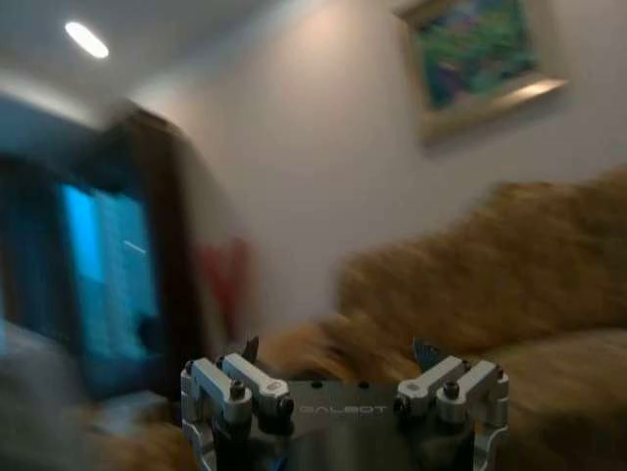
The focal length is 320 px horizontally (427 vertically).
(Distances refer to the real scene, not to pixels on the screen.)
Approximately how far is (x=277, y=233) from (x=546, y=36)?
5.973 ft

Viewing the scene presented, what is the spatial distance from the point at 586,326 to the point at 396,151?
1.17m

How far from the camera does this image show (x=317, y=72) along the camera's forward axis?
222.5 cm

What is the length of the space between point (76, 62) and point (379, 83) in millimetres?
2165

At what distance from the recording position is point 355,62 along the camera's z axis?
2.13 m

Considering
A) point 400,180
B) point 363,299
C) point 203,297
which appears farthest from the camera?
point 203,297

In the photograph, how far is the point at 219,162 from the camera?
2.50m

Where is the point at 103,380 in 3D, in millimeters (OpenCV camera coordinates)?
(-1610, 799, 2381)

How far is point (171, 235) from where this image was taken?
2272 mm

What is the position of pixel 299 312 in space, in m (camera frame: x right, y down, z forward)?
(-0.121, 0.382, 2.220)

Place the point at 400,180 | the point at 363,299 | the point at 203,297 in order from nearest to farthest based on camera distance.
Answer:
the point at 363,299 < the point at 400,180 < the point at 203,297

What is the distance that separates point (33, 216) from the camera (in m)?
2.80

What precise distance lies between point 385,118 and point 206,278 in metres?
1.59

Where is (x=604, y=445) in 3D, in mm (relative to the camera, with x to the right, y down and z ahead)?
(790, 426, 868)

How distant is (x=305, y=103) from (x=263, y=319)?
47.09 inches

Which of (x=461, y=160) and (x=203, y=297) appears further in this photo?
(x=203, y=297)

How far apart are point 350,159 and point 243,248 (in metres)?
0.92

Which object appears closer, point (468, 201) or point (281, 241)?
point (468, 201)

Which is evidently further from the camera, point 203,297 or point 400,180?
point 203,297

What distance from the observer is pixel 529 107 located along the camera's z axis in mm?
1779

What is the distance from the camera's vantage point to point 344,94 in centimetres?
215.4

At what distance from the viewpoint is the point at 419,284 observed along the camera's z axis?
1670 millimetres

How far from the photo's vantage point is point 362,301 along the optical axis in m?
1.77
